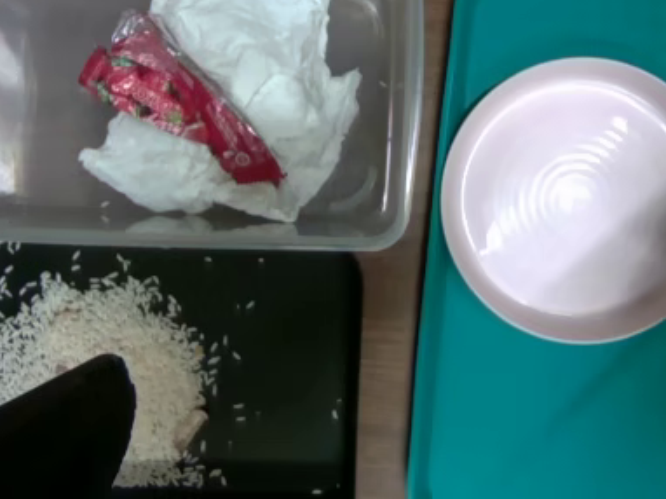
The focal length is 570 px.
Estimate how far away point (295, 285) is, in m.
0.385
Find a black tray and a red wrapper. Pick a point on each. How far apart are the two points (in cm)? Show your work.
Black tray: at (299, 342), depth: about 38.4 cm
Red wrapper: at (169, 98), depth: about 35.2 cm
Offset across the image: about 17.7 cm
Depth offset = 38.4 - 35.2 = 3.2 cm
Distance = sqrt(offset across the image^2 + depth offset^2) = sqrt(17.7^2 + 3.2^2) = 18.0 cm
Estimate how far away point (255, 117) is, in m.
0.355
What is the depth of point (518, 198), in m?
0.386
